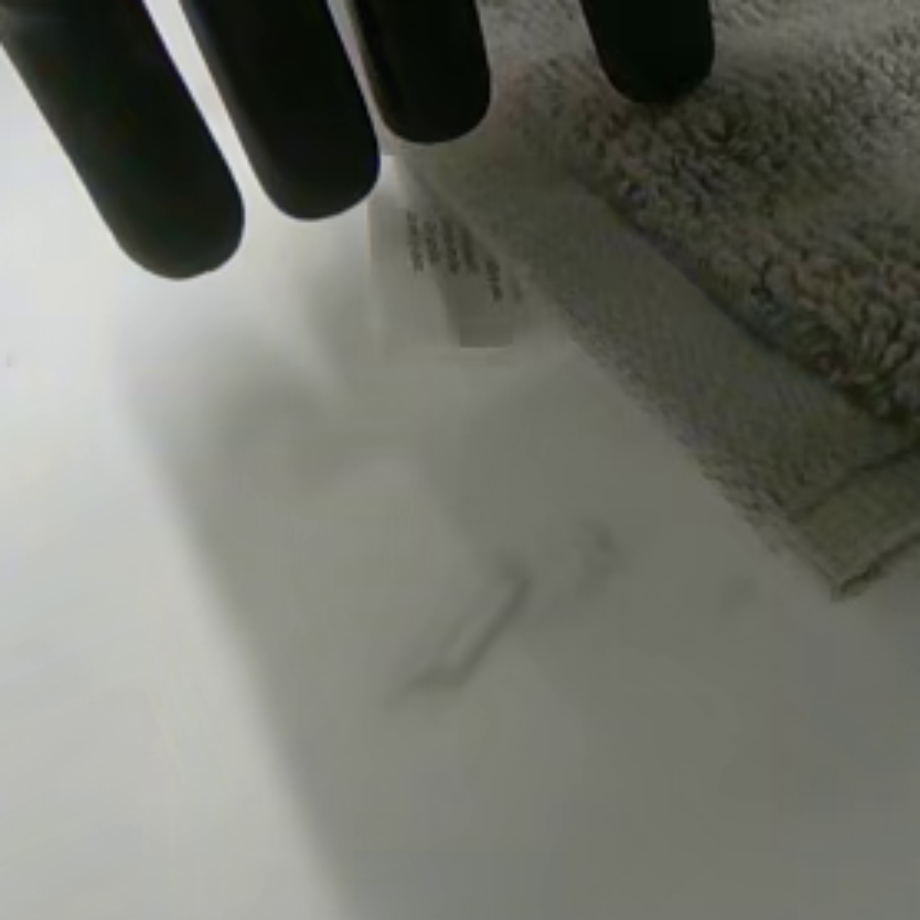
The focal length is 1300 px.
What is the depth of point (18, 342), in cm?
23.1
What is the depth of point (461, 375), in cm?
16.2
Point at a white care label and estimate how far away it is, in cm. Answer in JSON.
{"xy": [445, 289], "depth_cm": 17.6}
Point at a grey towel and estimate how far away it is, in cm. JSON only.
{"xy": [733, 239], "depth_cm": 15.3}
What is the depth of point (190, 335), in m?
0.203
